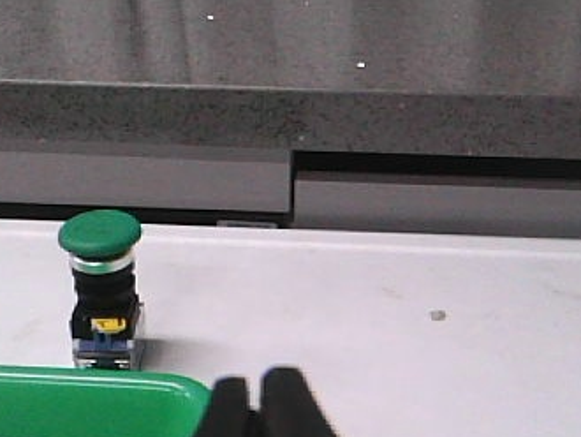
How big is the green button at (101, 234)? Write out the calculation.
Real size: about 3.6 cm
Edges: (60, 234), (139, 234)
Size in pixels = 139 - 60 = 79 px
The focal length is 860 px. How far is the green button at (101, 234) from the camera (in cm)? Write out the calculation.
Distance from the camera = focal length * real size / size in pixels = 860 * 3.6 / 79 = 39.2 cm
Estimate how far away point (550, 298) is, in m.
0.484
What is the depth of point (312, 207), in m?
0.558
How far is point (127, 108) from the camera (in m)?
0.522
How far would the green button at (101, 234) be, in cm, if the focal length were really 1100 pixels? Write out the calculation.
Distance from the camera = focal length * real size / size in pixels = 1100 * 3.6 / 79 = 50.1 cm
